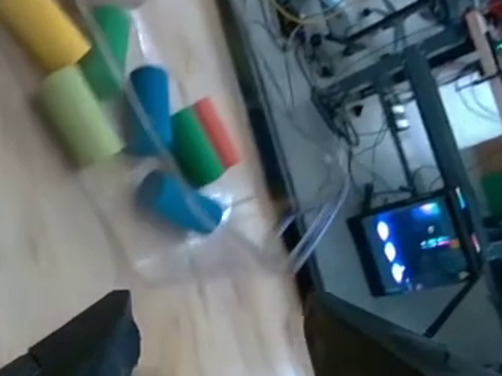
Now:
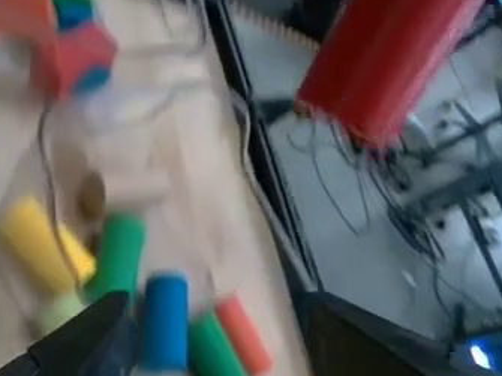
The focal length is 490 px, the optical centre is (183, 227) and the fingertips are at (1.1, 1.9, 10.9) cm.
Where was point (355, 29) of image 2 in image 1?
out of view
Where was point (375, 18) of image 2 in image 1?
out of view
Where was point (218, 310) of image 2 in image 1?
[195, 109]
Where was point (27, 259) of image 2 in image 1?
[27, 32]
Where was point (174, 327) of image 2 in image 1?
[159, 111]
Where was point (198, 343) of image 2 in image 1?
[179, 134]
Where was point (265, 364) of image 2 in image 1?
[235, 160]
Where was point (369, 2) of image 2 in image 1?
out of view
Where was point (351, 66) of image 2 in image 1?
out of view
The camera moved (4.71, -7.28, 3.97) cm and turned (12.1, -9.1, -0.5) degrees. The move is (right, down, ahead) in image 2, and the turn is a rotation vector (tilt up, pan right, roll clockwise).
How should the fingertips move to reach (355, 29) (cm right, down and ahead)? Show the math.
Match in image 1: out of view, so can't triangulate
Depth ~ 11.2 cm
Right of the camera = (x - centre x) * depth / focal length = (355 - 183) * 11.2 / 490 = 3.9 cm
Down from the camera = (y - centre y) * depth / focal length = (29 - 227) * 11.2 / 490 = -4.5 cm
From the fingertips = (right, down, depth) - fingertips = (3.9, -4.5, 11.2) - (1.1, 1.9, 10.9) = (2.8, -6.4, 0.3) cm
If I closed now, would that point be between the fingertips? no
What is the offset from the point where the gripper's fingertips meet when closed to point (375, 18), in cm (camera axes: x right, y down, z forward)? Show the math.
Match in image 1: out of view, so can't triangulate
Depth ~ 10.9 cm
Right of the camera = (x - centre x) * depth / focal length = (375 - 183) * 10.9 / 490 = 4.3 cm
Down from the camera = (y - centre y) * depth / focal length = (18 - 227) * 10.9 / 490 = -4.6 cm
From the fingertips = (right, down, depth) - fingertips = (4.3, -4.6, 10.9) - (1.1, 1.9, 10.9) = (3.2, -6.5, 0.0) cm
If I closed now, would that point be between the fingertips? no
